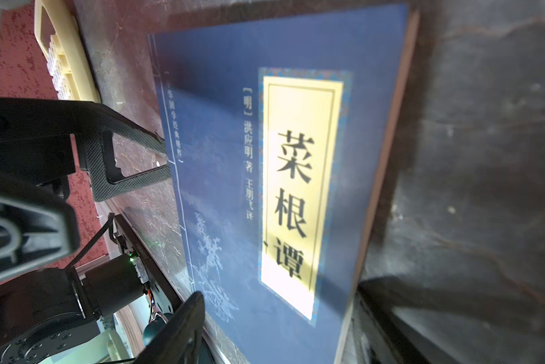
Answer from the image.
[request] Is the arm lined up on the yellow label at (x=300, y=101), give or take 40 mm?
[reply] No
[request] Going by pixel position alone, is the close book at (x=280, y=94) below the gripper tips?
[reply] No.
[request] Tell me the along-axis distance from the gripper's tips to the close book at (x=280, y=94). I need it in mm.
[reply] 20 mm more.
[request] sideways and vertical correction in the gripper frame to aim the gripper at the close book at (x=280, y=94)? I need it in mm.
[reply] The in-plane displacement from the gripper axis to the close book at (x=280, y=94) amounts to 1 mm to the right and 77 mm up.
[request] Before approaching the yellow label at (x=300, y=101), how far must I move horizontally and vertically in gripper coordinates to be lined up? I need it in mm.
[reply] You'd move 8 mm to the right and 76 mm up.
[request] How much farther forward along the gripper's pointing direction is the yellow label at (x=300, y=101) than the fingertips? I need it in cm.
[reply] Approximately 1.4 cm.
